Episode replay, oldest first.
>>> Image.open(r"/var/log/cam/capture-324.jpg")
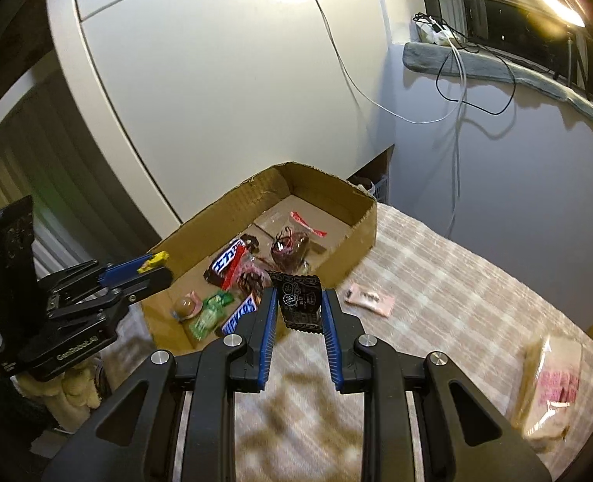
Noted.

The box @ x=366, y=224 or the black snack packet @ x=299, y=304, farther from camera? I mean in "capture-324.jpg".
the box

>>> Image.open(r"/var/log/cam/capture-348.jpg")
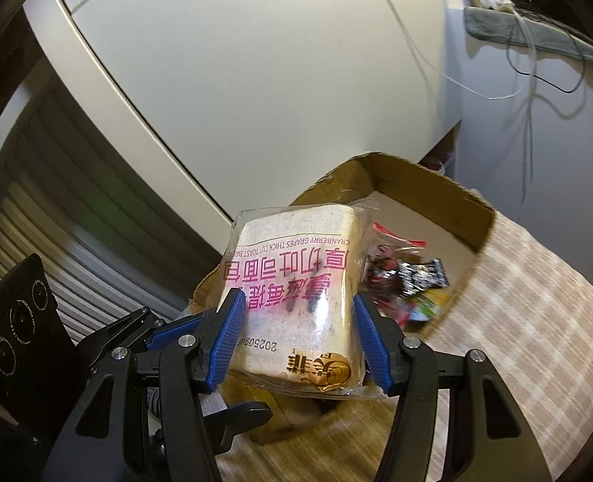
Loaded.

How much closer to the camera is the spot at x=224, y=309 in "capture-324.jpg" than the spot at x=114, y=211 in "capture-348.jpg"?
67 millimeters

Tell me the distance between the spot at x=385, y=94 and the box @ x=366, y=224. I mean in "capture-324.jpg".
~496 millimeters

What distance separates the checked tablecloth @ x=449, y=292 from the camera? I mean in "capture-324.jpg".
~210 millimeters

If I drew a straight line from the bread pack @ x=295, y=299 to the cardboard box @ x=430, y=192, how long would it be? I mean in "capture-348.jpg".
~180 millimeters

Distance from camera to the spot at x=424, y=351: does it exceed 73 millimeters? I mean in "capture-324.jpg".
yes

